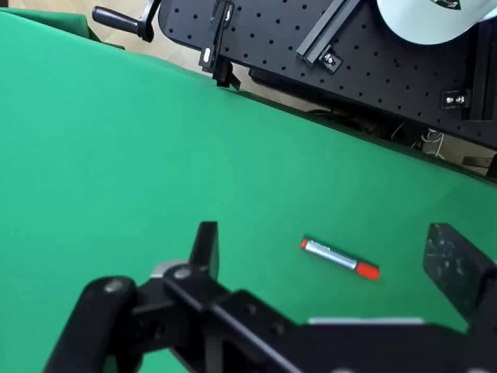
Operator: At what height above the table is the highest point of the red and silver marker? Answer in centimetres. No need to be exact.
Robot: 2
